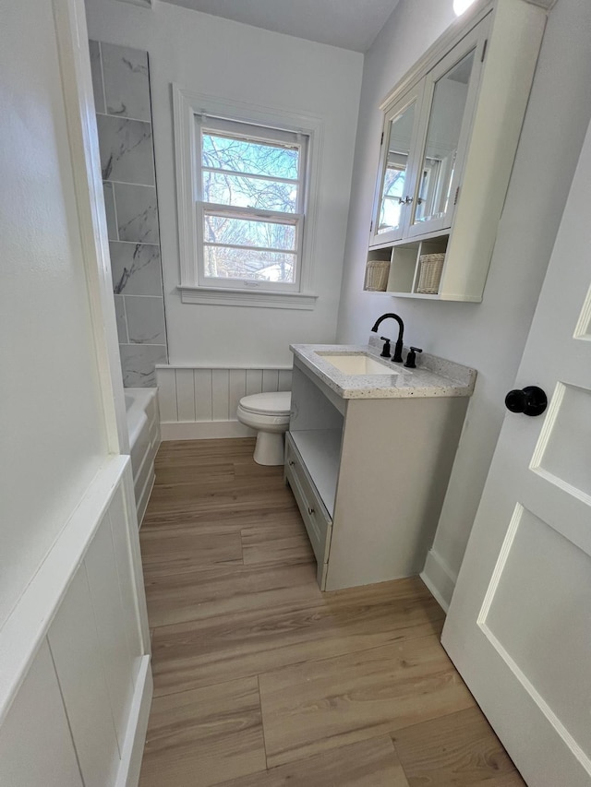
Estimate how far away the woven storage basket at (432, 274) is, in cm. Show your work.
Edge pixels: (432, 253), (426, 294)
Physical size ≈ 15.5 cm
Apparent size = sqrt((432 - 426)^2 + (294 - 253)^2) = 41 px
Focal length ≈ 330 px
Depth = focal length * physical size / apparent size = 330 * 15.5 / 41 = 124.8 cm
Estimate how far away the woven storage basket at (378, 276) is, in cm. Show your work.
Edge pixels: (377, 260), (377, 292)
Physical size ≈ 16.0 cm
Apparent size = 292 - 260 = 32 px
Depth = focal length * physical size / apparent size = 330 * 16.0 / 32 = 165.0 cm
